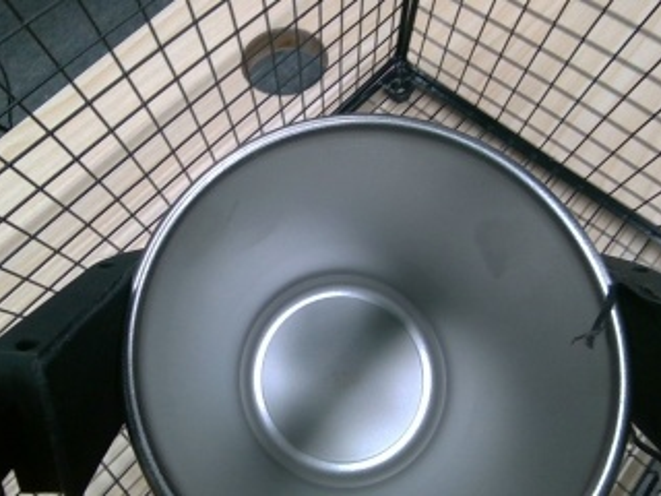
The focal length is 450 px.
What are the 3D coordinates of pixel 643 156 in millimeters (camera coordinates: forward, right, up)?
(231, 161, 47)

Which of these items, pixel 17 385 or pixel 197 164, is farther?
pixel 197 164

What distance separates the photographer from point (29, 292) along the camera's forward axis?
209 mm

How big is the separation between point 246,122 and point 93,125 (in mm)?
85

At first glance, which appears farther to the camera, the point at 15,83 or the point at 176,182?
the point at 15,83

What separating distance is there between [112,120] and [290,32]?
114mm

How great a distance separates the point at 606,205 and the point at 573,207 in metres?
0.014

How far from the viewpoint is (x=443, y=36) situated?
26.3 centimetres

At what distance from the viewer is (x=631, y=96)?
0.245 metres

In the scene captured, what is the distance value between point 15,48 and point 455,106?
4.413 ft

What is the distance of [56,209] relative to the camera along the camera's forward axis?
8.86 inches

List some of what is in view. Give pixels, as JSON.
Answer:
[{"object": "steel cup", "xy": [374, 319]}]

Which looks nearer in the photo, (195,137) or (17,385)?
(17,385)

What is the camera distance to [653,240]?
0.214m

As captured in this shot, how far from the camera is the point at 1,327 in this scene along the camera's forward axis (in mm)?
203

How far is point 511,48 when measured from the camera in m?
0.260

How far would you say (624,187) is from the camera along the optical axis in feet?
0.677

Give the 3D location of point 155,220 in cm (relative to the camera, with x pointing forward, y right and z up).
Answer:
(22.3, -8.7, 1.4)
